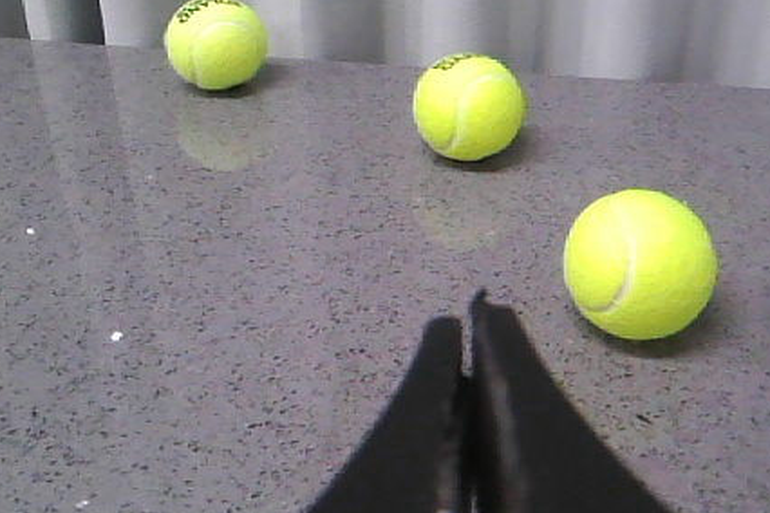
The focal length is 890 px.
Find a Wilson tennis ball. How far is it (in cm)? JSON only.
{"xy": [215, 37], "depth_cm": 60.3}
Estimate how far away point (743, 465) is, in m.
0.339
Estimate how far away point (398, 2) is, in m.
0.713
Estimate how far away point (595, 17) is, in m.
0.692
